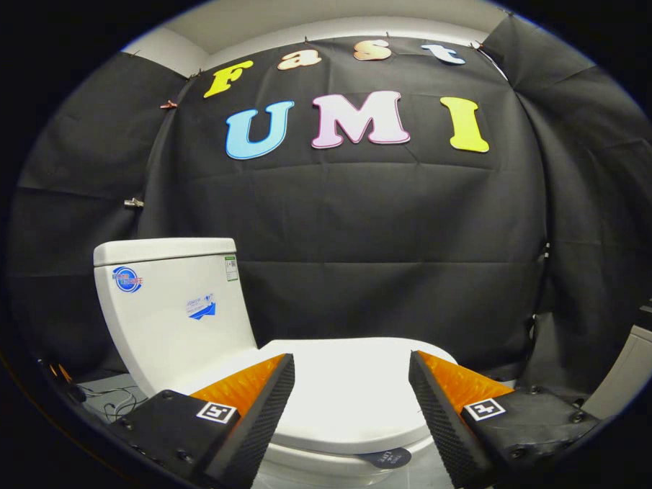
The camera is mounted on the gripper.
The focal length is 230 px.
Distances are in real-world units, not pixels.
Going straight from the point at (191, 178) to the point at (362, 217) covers 85.1 cm.
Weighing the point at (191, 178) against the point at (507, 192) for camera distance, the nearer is the point at (507, 192).
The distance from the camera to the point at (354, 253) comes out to 82.3 cm.
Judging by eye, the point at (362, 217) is 80.8 cm from the camera.
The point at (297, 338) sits 89.3 cm from the camera.
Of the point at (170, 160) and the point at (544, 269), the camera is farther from the point at (170, 160).
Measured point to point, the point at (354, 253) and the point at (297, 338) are 47.4 cm apart.
